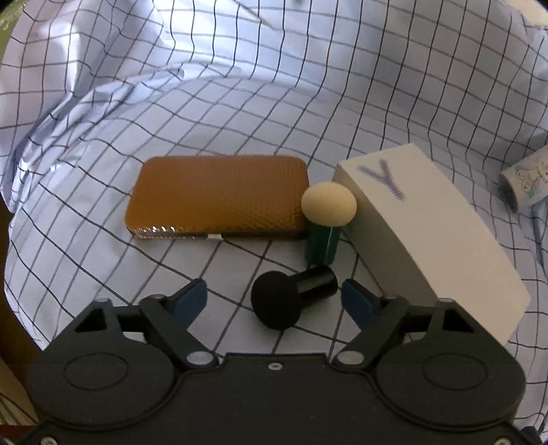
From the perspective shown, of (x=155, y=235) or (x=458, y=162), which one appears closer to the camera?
(x=155, y=235)

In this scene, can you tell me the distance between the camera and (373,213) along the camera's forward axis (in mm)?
159

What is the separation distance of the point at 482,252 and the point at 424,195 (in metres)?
0.063

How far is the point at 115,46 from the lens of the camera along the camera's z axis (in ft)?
0.829

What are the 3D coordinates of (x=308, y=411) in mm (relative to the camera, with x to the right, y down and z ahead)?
(7, 39, 43)

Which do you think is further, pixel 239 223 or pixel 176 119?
pixel 176 119

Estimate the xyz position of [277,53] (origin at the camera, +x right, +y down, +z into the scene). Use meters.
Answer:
(0.001, -0.235, 0.299)

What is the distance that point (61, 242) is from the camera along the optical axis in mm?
175

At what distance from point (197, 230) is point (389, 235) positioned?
131 mm

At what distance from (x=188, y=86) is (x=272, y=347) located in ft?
1.066

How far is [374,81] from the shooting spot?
299 mm

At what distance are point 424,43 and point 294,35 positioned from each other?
17.4 cm

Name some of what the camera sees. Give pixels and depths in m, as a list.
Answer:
- beige sponge puff (329, 205): 0.157 m
- white box (427, 232): 0.146 m
- brown textured case (219, 194): 0.190 m
- black sponge puff (276, 304): 0.144 m
- checked cloth (240, 102): 0.290 m

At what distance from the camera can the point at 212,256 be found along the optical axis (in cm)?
18.4

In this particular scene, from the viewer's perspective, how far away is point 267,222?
0.184 m

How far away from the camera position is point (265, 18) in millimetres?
259

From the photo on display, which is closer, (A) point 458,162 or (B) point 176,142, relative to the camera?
(B) point 176,142

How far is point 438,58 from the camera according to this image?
0.756 feet
